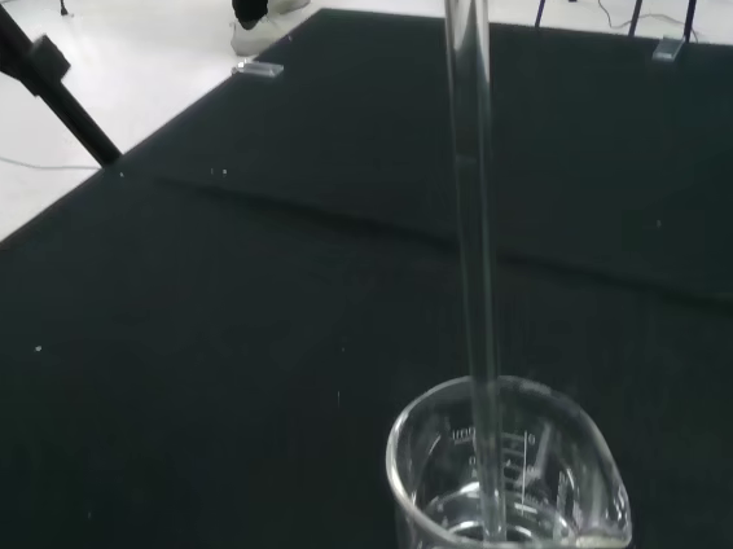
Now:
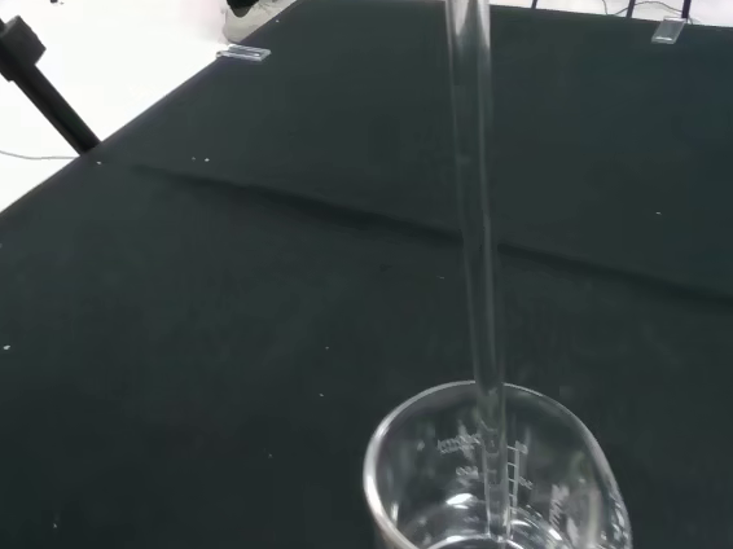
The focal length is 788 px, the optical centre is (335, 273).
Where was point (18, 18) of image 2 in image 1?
[45, 37]
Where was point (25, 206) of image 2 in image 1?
[52, 216]
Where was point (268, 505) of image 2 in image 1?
[290, 497]
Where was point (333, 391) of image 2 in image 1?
[350, 391]
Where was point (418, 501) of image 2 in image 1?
[435, 488]
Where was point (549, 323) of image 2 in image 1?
[555, 326]
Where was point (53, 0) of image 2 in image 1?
[64, 13]
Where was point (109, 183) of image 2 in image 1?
[132, 194]
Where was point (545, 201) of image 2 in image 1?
[550, 211]
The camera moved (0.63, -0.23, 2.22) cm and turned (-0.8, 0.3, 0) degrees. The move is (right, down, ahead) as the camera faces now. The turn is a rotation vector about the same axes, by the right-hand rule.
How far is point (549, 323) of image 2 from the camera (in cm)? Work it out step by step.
Same point in image 1: (555, 326)
Lens distortion: small
Without the rotation = (555, 326) rotated by (0.8, -0.3, 0) degrees = (550, 315)
Parallax in y = 315 - 323 = -8 px, too small to triangulate
Depth by eye: about 40.4 cm
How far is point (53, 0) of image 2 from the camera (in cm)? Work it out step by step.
Same point in image 1: (64, 13)
Lens distortion: small
Without the rotation = (64, 13) rotated by (0.8, -0.3, 0) degrees = (58, 0)
Parallax in x = 58 - 53 = 5 px, too small to triangulate
Depth by eye: about 297.9 cm
